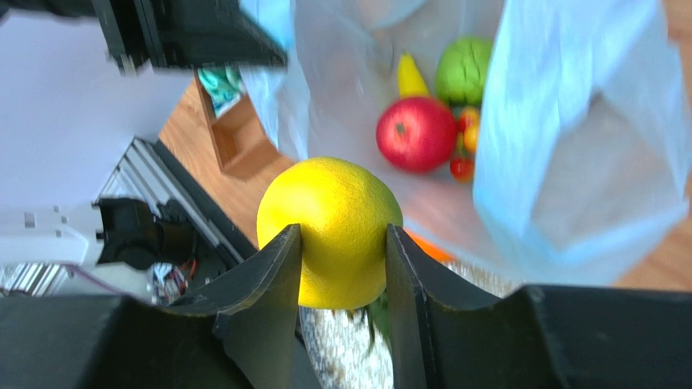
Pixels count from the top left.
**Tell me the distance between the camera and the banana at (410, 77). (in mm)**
393 mm.

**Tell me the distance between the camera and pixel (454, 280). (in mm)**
87 mm.

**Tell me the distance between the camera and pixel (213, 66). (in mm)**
241 mm.

